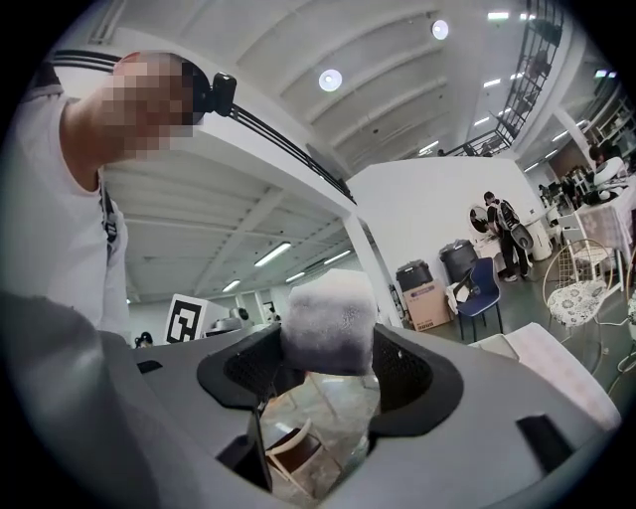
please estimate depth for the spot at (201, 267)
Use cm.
281.1 cm, roughly.
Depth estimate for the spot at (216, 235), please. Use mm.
It's roughly 2098 mm from the lens.
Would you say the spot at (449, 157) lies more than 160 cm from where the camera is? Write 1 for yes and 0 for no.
1
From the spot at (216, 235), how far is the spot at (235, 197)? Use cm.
Somewhere around 89.4 cm.
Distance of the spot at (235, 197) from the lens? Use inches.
Somewhere near 63.4 in.
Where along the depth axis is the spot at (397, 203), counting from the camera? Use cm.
About 291.1 cm.
